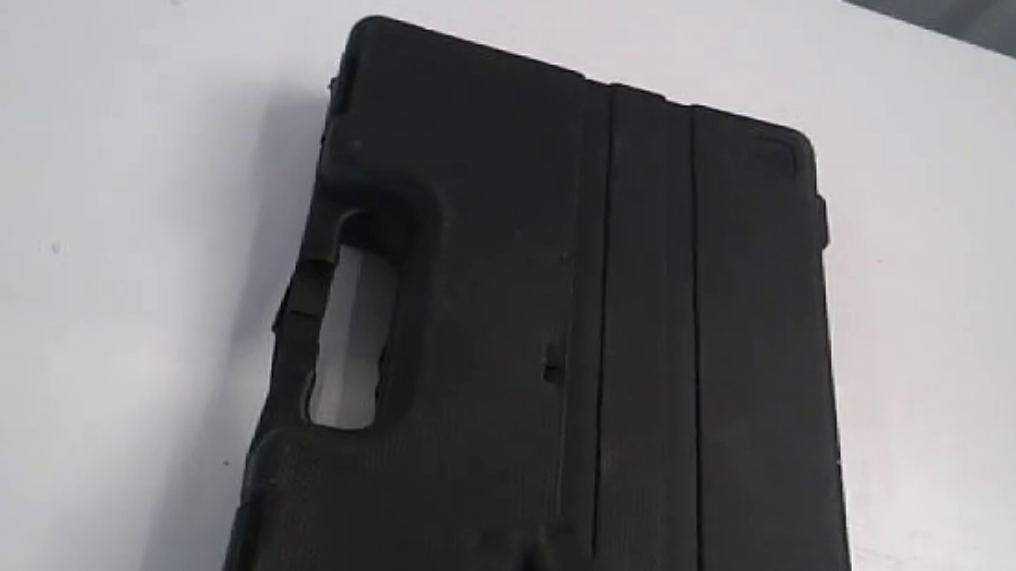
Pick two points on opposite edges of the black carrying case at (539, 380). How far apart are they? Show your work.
Actual span ≈ 21.4 cm
Edge pixels: (274, 361), (834, 403)
Span in the image = sqrt((834 - 274)^2 + (403 - 361)^2) = 562 px
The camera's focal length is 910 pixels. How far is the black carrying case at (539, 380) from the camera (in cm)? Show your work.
Distance = focal length * actual span / span in the image = 910 * 21.4 / 562 = 34.7 cm
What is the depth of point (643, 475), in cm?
32.2
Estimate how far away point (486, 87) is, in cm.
37.5
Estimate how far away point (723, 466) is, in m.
0.333
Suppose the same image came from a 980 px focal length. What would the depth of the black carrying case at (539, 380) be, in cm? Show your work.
Distance = focal length * actual span / span in the image = 980 * 21.4 / 562 = 37.3 cm
